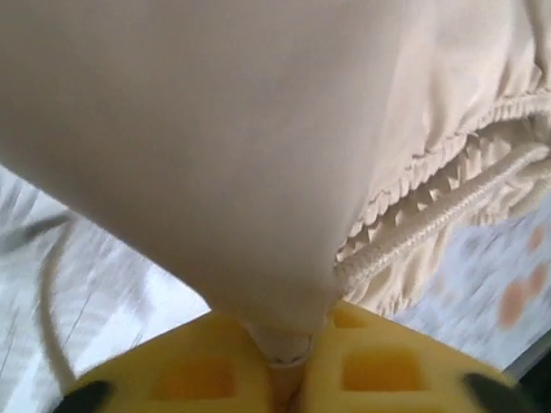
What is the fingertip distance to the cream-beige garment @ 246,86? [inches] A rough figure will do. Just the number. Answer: 2
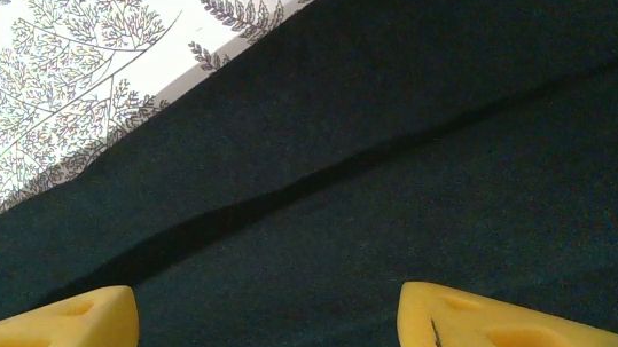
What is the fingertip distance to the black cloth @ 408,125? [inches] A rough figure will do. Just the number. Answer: 3
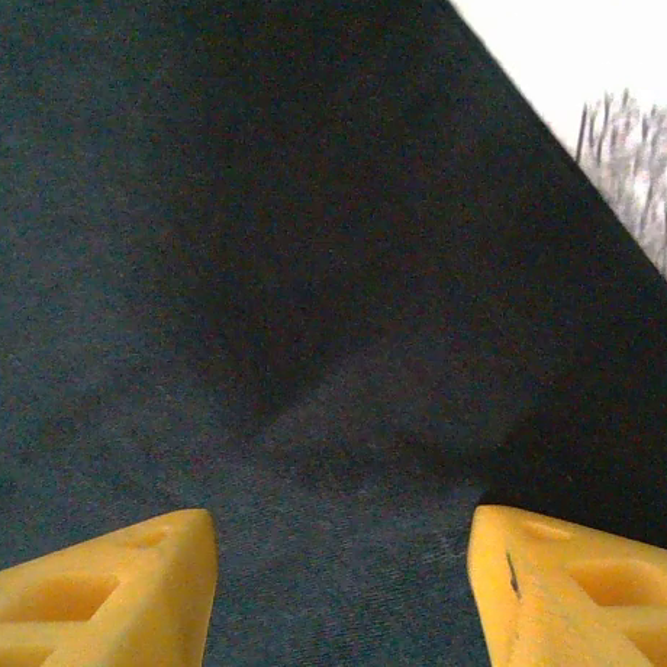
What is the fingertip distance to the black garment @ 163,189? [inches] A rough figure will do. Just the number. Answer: 3
